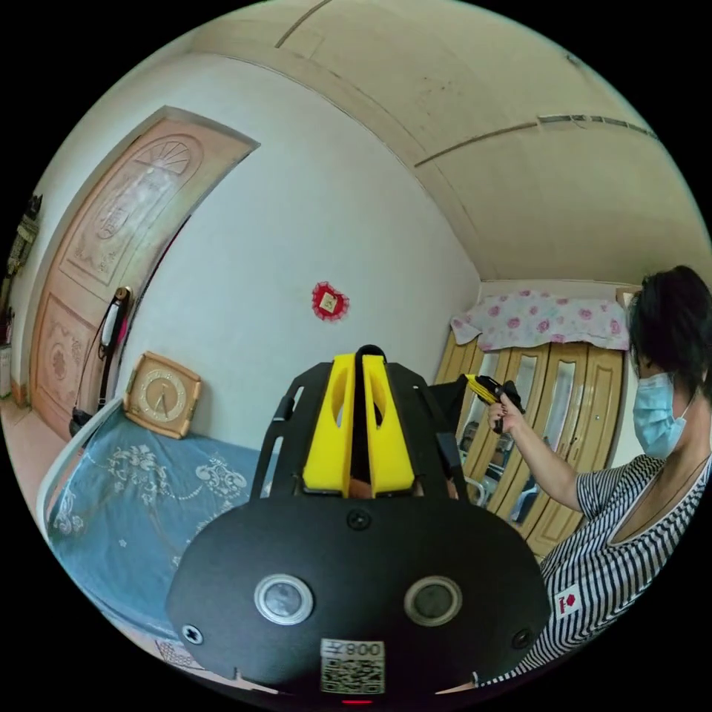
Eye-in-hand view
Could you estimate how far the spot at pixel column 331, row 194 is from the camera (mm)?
approx. 1274 mm
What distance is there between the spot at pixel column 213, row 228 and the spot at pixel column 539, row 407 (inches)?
approx. 116.1 in
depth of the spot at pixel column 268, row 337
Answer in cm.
approx. 125.1 cm
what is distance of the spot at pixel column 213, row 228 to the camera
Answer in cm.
approx. 90.9 cm
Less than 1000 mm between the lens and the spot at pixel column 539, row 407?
no
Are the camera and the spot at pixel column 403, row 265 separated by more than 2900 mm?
no
